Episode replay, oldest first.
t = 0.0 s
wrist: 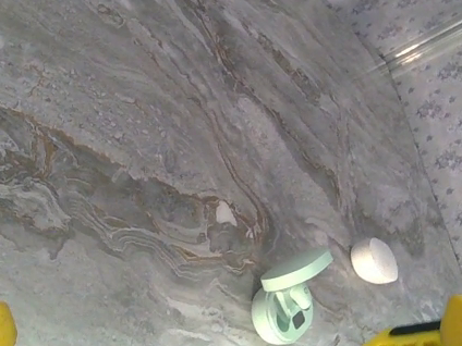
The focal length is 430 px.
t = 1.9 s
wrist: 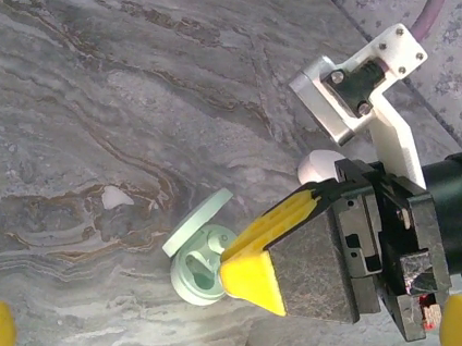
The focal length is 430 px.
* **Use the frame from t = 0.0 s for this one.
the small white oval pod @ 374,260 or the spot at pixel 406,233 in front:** The small white oval pod @ 374,260.
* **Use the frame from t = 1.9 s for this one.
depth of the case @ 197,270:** 26 centimeters.
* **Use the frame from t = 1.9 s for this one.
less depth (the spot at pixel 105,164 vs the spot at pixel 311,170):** The spot at pixel 105,164.
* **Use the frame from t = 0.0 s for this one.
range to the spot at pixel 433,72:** 90 centimeters.
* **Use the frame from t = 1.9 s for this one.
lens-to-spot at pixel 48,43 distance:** 34 centimeters.
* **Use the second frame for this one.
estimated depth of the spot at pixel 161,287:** 26 centimeters.
